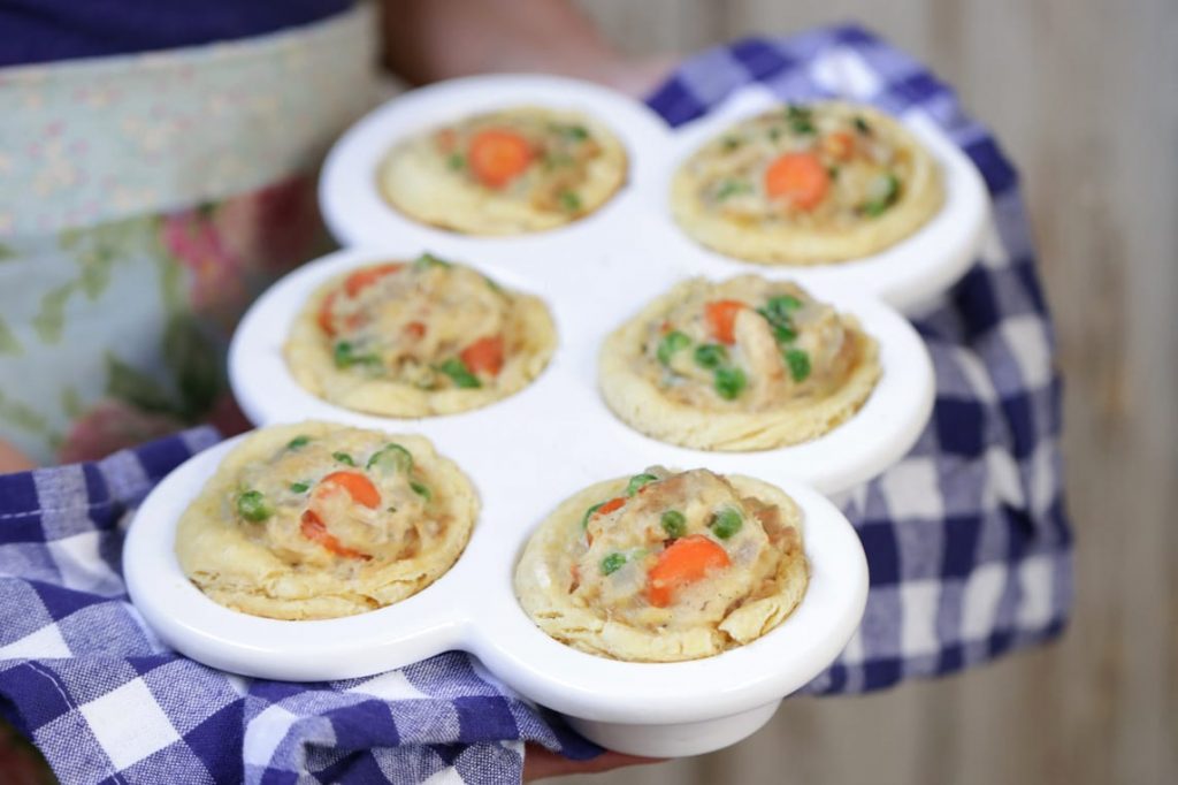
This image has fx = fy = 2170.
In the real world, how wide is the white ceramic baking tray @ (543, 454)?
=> 7.6in
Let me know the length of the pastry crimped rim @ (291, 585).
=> 3.2in
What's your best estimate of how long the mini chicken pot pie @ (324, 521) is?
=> 3.3in
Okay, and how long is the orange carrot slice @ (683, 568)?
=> 0.9in
